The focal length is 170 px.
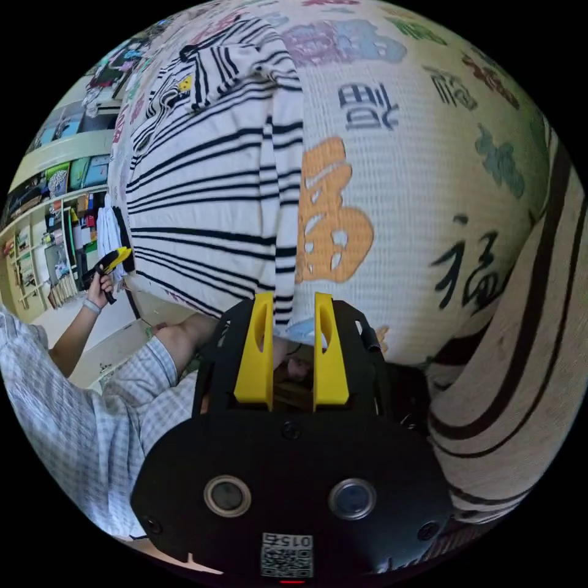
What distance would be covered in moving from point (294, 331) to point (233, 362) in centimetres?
20.8

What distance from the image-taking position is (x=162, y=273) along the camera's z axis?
0.329 meters

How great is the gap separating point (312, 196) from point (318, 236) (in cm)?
4.9

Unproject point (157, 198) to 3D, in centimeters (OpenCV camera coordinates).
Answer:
(-27.5, -20.2, 23.9)

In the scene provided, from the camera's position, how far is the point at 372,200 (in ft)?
0.510

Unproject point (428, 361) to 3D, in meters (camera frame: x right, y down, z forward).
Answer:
(0.208, 0.096, 0.213)

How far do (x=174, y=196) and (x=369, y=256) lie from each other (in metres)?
0.329

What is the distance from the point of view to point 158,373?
1.288 ft

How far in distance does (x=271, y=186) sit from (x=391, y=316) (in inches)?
8.72

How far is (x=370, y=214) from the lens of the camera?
0.164 m

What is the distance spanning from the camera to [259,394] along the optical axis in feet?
0.198

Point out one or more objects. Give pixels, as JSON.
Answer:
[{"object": "bedspread", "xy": [417, 152]}]

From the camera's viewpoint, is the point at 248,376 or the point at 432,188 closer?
the point at 248,376

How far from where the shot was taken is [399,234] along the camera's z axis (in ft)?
0.525

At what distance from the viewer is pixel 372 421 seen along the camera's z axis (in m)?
0.046

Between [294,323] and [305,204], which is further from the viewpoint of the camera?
[294,323]

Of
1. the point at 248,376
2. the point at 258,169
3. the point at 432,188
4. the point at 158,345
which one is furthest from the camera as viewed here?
the point at 158,345

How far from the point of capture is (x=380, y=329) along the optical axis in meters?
0.216
